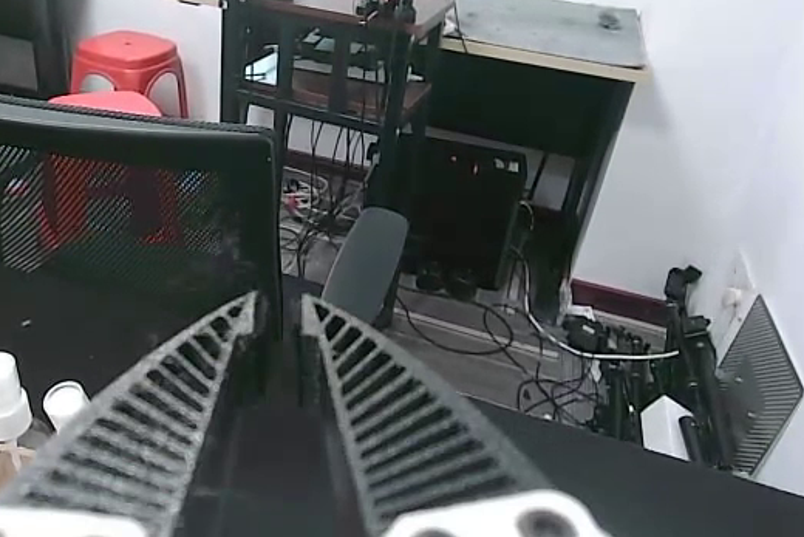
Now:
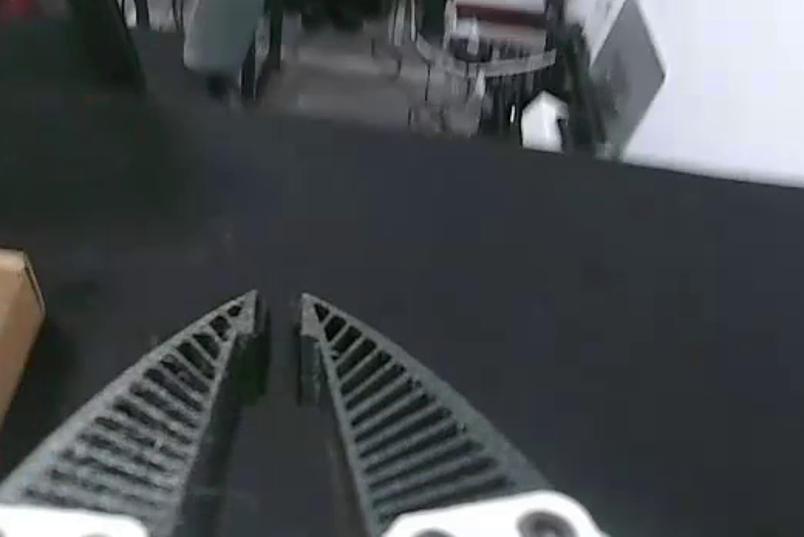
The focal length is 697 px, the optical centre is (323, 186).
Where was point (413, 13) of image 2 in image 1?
[527, 286]
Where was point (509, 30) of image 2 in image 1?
[627, 314]
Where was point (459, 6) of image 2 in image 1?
[575, 286]
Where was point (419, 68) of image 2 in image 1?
[531, 341]
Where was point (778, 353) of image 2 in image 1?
out of view
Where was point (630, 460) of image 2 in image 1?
out of view
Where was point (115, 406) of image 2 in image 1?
on the gripper
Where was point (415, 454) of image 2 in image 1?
on the gripper
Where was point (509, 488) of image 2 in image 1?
on the gripper
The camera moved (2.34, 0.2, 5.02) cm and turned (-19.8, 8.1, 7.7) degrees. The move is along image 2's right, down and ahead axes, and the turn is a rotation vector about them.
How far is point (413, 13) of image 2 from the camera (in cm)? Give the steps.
In image 1: (527, 286)
Lens distortion: small
Corrected for the turn = (527, 286) rotated by (19.8, -8.1, -7.7) degrees = (420, 22)
Parallax in y = 22 - 13 = 9 px, too small to triangulate
Depth ~ 160.1 cm
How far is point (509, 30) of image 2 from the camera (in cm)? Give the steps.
In image 1: (627, 314)
Lens distortion: small
Corrected for the turn = (627, 314) rotated by (19.8, -8.1, -7.7) degrees = (514, 37)
Parallax in y = 37 - 30 = 7 px, too small to triangulate
Depth ~ 165.7 cm
